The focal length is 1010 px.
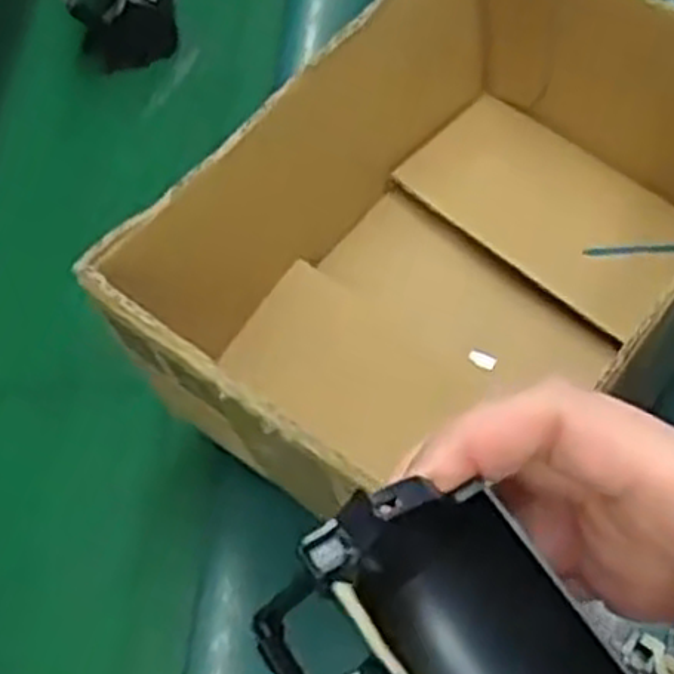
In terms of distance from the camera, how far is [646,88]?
0.36 metres

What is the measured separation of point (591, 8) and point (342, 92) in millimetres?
97

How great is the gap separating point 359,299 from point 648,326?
14.4 centimetres

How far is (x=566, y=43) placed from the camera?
0.38 meters

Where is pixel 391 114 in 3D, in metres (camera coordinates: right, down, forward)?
(0.022, -0.088, 0.394)

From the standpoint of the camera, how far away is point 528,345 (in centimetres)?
38.4

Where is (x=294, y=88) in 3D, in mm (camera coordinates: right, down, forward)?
(-13, -84, 342)

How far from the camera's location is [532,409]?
0.21 metres

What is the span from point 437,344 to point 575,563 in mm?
158

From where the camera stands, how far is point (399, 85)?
1.269 ft

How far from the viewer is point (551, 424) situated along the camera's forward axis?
20.8 cm

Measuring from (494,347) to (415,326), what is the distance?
0.103 ft

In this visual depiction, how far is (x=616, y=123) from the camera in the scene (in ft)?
1.25

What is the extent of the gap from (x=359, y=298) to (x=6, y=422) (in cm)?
14.6

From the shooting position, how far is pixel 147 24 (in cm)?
49.5

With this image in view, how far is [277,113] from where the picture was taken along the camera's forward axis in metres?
0.34

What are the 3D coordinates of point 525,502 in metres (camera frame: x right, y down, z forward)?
(0.044, 0.039, 0.234)

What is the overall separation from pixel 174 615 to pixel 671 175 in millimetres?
246
